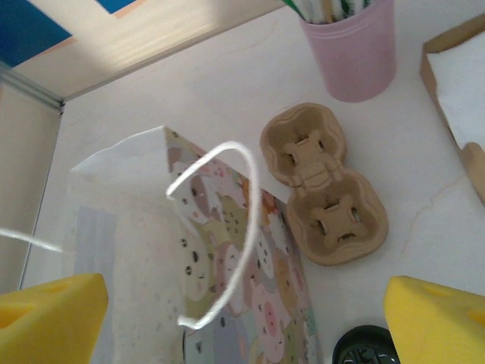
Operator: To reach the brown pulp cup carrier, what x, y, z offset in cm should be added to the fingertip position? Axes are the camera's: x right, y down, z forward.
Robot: (12.2, 0.6, 29.4)
